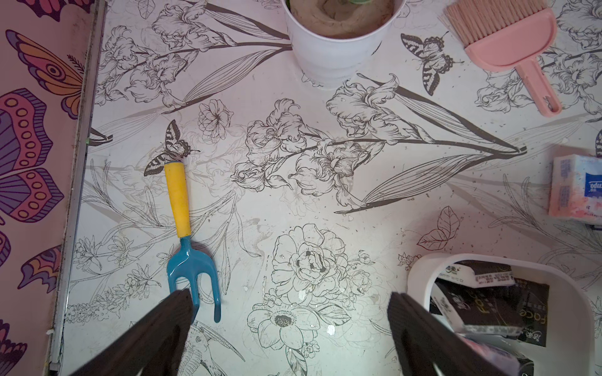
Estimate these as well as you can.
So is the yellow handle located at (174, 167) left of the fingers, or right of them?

left

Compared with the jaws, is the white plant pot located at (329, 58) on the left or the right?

right

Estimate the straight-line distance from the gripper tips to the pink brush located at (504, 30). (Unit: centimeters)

44.3

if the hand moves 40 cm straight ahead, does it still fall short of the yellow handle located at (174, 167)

Nope.

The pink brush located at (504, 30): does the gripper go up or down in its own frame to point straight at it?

up

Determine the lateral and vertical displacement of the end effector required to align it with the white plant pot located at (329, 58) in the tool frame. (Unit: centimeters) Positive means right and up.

[3.9, 10.0]

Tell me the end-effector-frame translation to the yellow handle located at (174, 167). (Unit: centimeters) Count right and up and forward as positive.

[-16.9, -2.8, 21.7]

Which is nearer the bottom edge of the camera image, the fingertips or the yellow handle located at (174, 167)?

The fingertips.

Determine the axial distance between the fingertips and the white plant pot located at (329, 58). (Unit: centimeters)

20.2

